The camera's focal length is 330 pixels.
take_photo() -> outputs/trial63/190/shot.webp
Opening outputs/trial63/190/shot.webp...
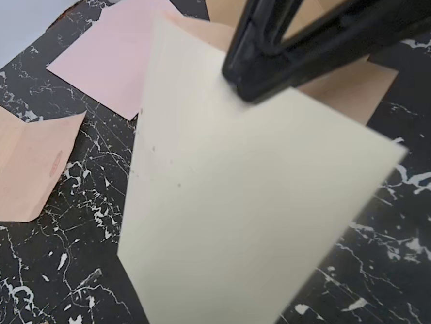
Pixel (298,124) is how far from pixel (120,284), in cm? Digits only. 20.3
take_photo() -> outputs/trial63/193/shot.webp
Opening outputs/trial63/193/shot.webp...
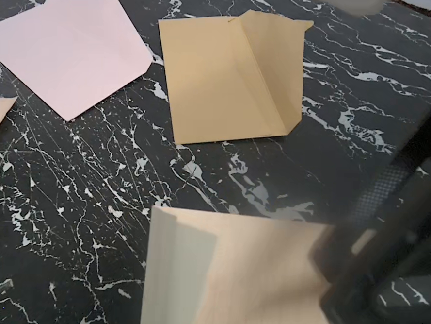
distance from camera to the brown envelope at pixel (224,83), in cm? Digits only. 38.0
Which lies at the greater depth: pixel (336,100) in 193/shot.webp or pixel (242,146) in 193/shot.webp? pixel (336,100) in 193/shot.webp
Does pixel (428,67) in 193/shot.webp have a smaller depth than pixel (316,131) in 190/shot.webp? no
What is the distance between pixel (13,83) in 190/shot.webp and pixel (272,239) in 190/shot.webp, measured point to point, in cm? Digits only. 51.7
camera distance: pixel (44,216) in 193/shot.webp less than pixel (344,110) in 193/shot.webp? yes
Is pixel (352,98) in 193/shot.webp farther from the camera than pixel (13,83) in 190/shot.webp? no
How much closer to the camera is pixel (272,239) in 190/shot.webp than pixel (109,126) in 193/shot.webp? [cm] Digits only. 22.0
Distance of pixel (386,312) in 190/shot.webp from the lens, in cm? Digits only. 20.2
